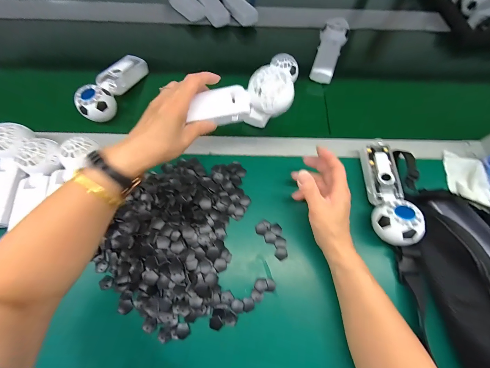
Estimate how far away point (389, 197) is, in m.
0.322
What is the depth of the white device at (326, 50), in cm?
49.7
